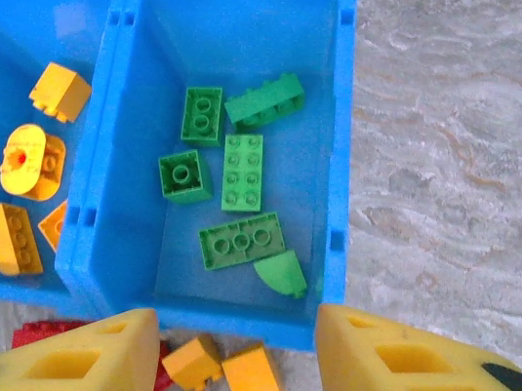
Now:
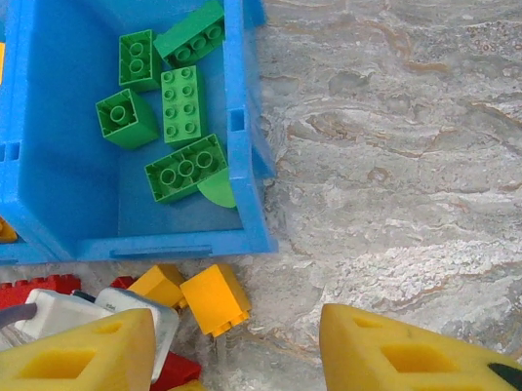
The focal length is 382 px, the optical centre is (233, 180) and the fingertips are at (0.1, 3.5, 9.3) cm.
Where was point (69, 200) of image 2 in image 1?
[125, 262]
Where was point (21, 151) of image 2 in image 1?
[98, 219]
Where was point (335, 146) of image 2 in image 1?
[388, 243]
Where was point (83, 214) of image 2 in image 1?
[133, 274]
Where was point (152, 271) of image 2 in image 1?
[193, 344]
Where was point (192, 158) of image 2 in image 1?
[248, 231]
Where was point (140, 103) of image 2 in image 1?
[203, 165]
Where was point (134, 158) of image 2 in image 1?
[183, 214]
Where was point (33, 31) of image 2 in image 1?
[123, 90]
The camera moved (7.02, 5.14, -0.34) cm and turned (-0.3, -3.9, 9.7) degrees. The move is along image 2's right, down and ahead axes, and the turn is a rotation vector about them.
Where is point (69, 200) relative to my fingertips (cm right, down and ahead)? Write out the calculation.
Match in image 1: (125, 262)
Lens distortion: small
Corrected for the turn = (125, 262) rotated by (0.3, 3.9, -9.7) degrees = (167, 273)
Parallax in x = 167 − 69 = 98 px
Pixels from centre = 167 − 233 = -66 px
Depth = (focal length × move right − pixels from centre × move ahead) ÷ parallax = (382 × 7.02 − (-66) × (-0.34)) ÷ 98 = (2681.64 − 22.44) ÷ 98 = 2659.2 ÷ 98 = 27.1 cm
Right of the camera = (x − centre x) × depth ÷ focal length = (69 − 233) × 27.1 ÷ 382 = -11.6 cm
Down from the camera = (y − centre y) × depth ÷ focal length = (200 − 180) × 27.1 ÷ 382 = 1.4 cm
Offset = (right, down, depth) − fingertips = (-11.6, 1.4, 27.1) − (0.1, 3.5, 9.3) = (-11.7, -2.1, 17.8) cm
Between the fingers? no
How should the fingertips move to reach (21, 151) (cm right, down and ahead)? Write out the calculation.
Match in image 1: (98, 219)
Lens distortion: small
Corrected for the turn = (98, 219) rotated by (0.3, 3.9, -9.7) degrees = (135, 236)
Parallax in x = 135 − 21 = 114 px
Pixels from centre = 135 − 233 = -98 px
Depth = (focal length × move right − pixels from centre × move ahead) ÷ parallax = (382 × 7.02 − (-98) × (-0.34)) ÷ 114 = (2681.64 − 33.32) ÷ 114 = 2648.32 ÷ 114 = 23.2 cm
Right of the camera = (x − centre x) × depth ÷ focal length = (21 − 233) × 23.2 ÷ 382 = -12.9 cm
Down from the camera = (y − centre y) × depth ÷ focal length = (151 − 180) × 23.2 ÷ 382 = -1.8 cm
Offset = (right, down, depth) − fingertips = (-12.9, -1.8, 23.2) − (0.1, 3.5, 9.3) = (-13.0, -5.3, 13.9) cm
Between the fingers? no
